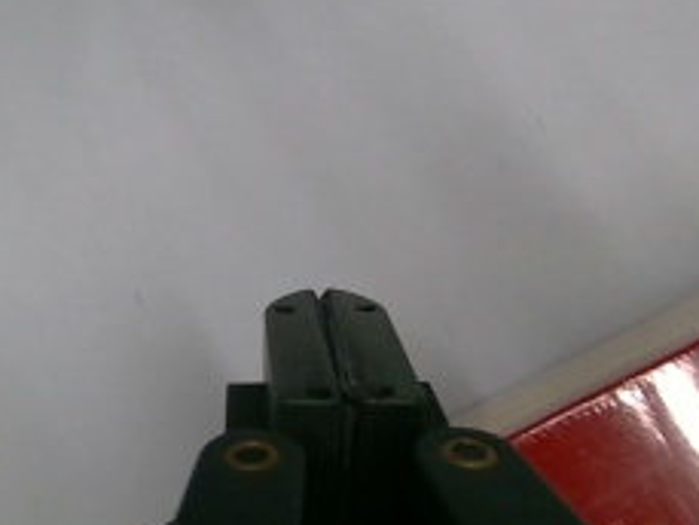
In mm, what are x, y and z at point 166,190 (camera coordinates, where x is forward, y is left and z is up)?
(154, 43, 17)

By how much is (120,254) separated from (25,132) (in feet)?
0.124

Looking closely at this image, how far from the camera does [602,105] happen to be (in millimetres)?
168

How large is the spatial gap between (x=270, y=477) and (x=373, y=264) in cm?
9.5

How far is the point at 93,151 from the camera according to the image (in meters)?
0.153

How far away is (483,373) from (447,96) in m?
0.065

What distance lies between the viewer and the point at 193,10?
0.530ft

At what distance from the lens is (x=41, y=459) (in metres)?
0.140

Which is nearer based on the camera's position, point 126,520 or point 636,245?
point 126,520

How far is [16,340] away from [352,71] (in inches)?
3.98

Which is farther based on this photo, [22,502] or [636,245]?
[636,245]

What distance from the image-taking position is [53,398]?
0.472 feet

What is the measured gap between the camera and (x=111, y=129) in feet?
0.508

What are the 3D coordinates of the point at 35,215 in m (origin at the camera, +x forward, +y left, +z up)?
(0.149, 0.074, 0.011)

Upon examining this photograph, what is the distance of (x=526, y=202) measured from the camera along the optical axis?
0.163 metres

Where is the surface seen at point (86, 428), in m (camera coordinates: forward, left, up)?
(0.144, 0.060, -0.038)

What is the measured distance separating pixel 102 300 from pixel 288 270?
0.044m

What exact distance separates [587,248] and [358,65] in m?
0.069

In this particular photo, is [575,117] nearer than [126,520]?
No

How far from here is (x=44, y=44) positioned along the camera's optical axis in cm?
15.7

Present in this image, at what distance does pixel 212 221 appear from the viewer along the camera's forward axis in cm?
15.4
